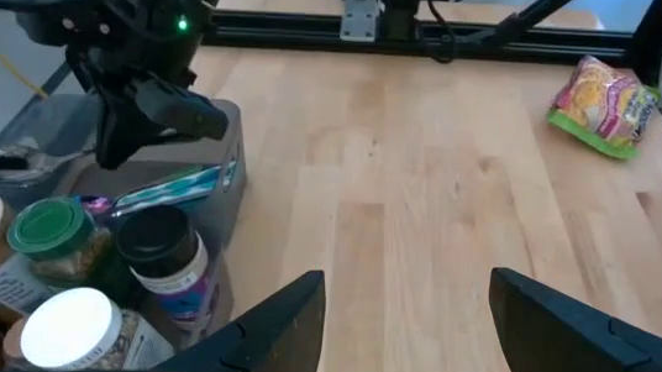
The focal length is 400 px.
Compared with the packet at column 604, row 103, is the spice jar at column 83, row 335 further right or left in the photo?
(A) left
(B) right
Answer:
(A)
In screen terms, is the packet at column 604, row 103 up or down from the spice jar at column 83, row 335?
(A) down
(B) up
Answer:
(B)
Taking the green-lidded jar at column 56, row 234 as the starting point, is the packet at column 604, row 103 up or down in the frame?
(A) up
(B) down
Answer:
(A)
